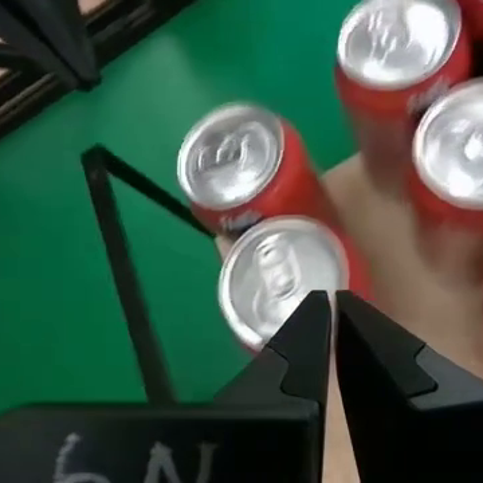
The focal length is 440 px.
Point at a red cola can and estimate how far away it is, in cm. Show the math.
Location: (250, 181)
Edges: (190, 207), (307, 152)
Apparent size = √((307 − 190)² + (207 − 152)²) = 129 px
Actual size ≈ 6.0 cm
Distance from the camera = focal length × actual size ÷ apparent size = 440 × 6.0 ÷ 129 = 20.5 cm
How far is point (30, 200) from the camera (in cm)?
46.8
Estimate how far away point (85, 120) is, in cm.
48.0
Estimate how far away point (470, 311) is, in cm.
26.4
